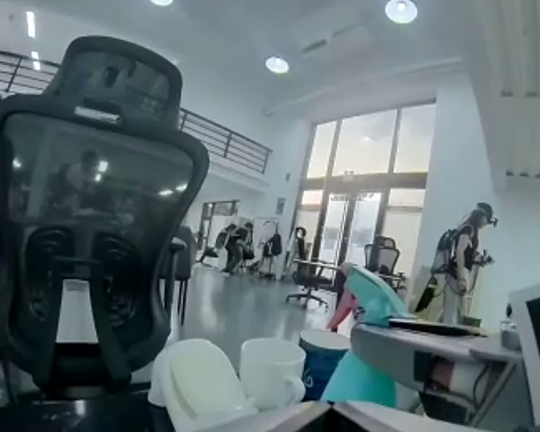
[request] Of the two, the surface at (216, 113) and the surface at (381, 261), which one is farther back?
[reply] The surface at (216, 113) is deeper.
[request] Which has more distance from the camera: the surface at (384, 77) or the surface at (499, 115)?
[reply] That's the surface at (384, 77).
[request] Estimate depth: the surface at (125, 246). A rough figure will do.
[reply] Its depth is about 0.6 m.
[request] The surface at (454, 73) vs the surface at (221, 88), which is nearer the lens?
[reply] The surface at (454, 73) sits closer.
